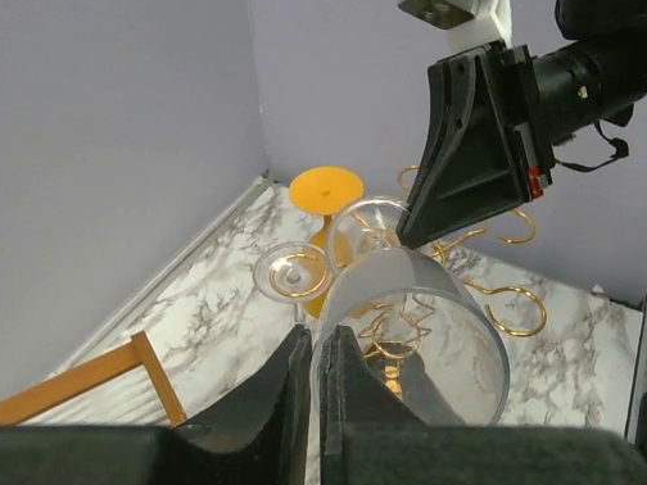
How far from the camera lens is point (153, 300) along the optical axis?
0.814 metres

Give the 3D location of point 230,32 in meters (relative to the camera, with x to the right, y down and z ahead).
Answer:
(-0.149, -0.337, 0.837)

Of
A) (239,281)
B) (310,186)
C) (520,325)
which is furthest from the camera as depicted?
(239,281)

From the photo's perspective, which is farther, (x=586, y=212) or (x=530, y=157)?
(x=586, y=212)

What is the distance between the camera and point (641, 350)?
2.345 ft

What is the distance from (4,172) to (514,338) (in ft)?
2.305

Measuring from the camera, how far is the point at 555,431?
0.032 metres

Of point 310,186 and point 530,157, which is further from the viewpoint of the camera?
point 310,186

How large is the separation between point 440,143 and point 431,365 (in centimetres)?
18.6

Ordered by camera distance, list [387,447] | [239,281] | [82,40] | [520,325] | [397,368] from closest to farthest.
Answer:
1. [387,447]
2. [397,368]
3. [82,40]
4. [520,325]
5. [239,281]

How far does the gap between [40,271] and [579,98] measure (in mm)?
646

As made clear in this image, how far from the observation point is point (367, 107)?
2.831 ft

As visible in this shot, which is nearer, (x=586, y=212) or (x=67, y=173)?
(x=67, y=173)

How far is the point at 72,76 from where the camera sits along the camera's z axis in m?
0.618

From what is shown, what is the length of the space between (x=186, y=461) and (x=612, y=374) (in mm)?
799

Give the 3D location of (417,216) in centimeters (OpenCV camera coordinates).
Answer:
(6.0, -1.6, 31.8)

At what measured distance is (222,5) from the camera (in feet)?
2.625

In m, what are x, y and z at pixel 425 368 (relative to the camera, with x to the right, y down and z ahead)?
(0.039, 0.048, 0.187)

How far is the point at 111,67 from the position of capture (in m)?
0.661

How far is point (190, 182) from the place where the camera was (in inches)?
34.19

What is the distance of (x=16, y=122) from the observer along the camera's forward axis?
0.576m

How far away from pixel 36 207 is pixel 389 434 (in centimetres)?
69.7

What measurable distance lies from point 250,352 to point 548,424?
42.6 centimetres
